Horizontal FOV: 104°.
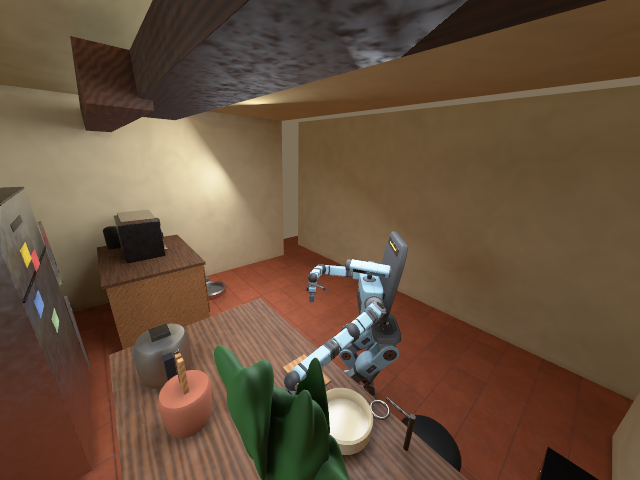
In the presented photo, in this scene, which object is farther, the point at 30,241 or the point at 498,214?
the point at 498,214

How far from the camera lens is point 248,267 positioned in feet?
17.042

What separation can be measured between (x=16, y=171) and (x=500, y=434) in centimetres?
577.9

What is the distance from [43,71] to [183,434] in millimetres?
3090

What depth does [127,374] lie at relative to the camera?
1.578m

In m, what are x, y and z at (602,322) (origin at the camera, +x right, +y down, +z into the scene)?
(2.972, 0.868, 2.621)

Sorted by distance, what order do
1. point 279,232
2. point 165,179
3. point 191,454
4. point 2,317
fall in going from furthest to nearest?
1. point 279,232
2. point 165,179
3. point 2,317
4. point 191,454

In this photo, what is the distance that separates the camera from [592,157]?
2.452m

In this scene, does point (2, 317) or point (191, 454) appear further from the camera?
point (2, 317)

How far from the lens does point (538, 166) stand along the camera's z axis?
2.761m

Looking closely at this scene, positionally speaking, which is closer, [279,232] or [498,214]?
[498,214]

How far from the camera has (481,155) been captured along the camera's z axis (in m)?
3.141

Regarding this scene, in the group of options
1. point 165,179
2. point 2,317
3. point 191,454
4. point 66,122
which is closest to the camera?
point 191,454

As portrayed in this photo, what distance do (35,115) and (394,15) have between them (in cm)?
436.8

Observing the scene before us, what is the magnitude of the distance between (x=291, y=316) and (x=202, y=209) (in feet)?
8.073

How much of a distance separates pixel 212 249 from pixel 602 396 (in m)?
5.606

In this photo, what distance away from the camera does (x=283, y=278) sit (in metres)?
4.792

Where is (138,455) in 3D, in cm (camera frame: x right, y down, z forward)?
(-84.9, 100.8, 116.6)

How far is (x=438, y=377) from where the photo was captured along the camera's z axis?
275.2 centimetres

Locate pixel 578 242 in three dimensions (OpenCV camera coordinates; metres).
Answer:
(2.740, 0.026, 2.640)

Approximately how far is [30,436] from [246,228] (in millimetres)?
3816

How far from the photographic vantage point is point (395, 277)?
5.606 feet

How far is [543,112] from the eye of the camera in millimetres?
2649
